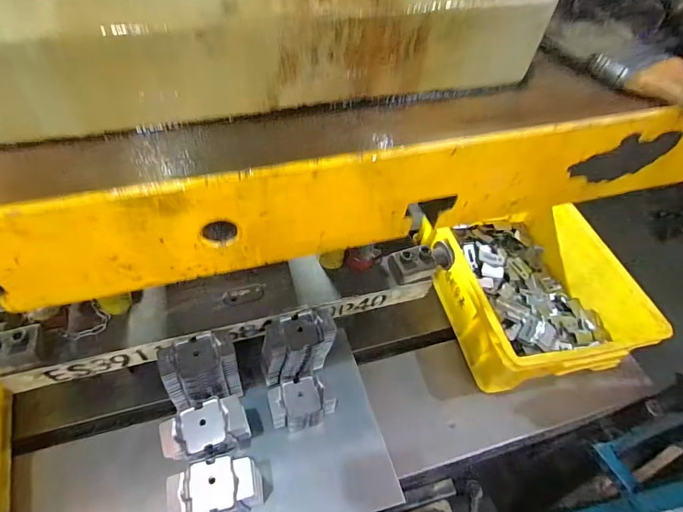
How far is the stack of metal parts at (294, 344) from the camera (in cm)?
59.5
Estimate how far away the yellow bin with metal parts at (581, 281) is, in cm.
69.8
